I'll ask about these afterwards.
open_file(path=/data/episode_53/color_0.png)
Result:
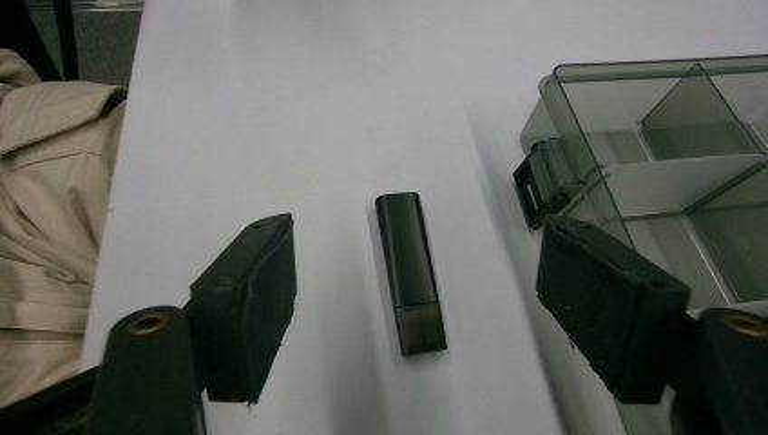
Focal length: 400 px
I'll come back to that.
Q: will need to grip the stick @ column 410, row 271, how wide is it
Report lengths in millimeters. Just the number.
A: 16
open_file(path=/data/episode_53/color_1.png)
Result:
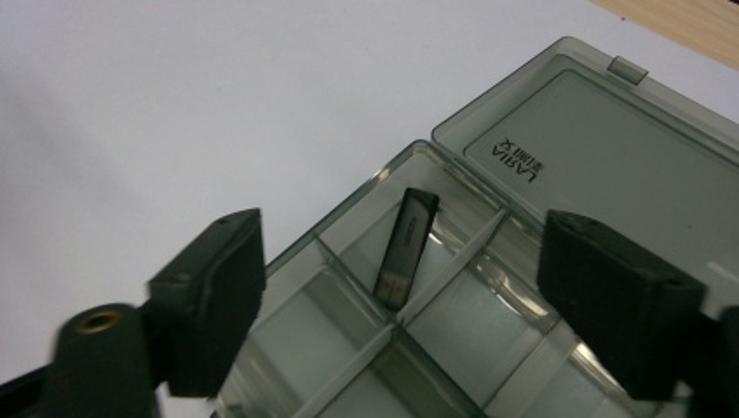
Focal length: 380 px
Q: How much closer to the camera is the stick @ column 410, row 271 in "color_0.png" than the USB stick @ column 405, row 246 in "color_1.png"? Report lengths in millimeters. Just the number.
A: 41
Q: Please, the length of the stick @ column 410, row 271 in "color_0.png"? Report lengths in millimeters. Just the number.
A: 60
